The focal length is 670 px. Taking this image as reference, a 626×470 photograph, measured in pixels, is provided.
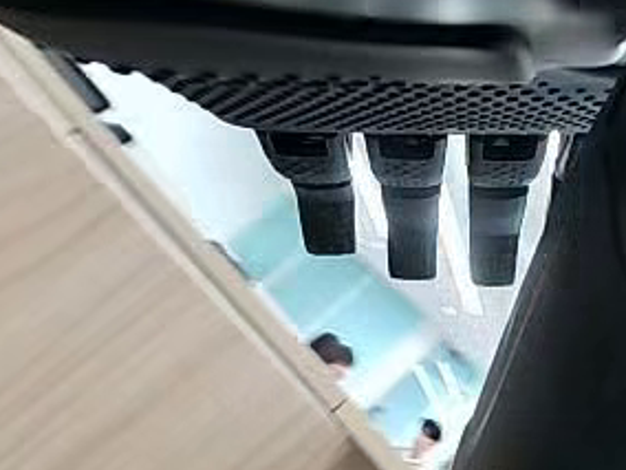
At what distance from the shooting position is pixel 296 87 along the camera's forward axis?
83 mm

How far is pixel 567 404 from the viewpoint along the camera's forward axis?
0.195 ft

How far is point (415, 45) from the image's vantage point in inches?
2.28

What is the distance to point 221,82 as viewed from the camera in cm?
8.0

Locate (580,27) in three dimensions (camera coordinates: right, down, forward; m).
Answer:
(0.022, -0.017, 0.052)

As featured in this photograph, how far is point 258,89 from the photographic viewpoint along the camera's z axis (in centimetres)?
8.5

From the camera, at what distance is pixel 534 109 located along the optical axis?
83mm

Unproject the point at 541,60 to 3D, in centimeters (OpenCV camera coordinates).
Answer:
(2.0, -1.6, 5.8)

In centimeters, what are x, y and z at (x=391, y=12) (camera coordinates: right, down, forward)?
(0.6, -1.9, 5.6)

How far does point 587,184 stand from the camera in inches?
2.26

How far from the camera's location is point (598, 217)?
5.6 cm

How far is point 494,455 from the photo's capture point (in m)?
0.069
